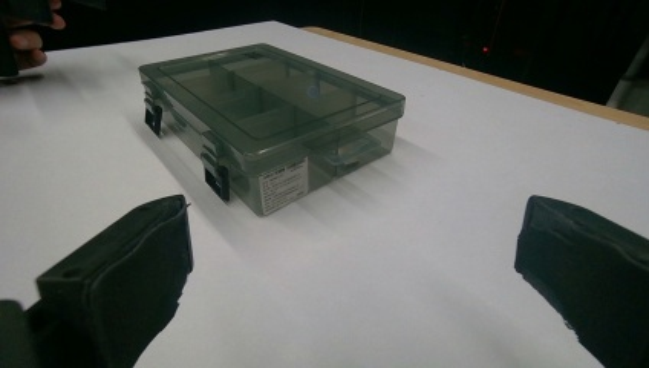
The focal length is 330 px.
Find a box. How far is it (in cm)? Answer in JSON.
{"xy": [282, 121], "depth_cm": 21.7}
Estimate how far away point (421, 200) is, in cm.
22.3
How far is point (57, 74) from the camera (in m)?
0.404
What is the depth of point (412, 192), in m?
0.229
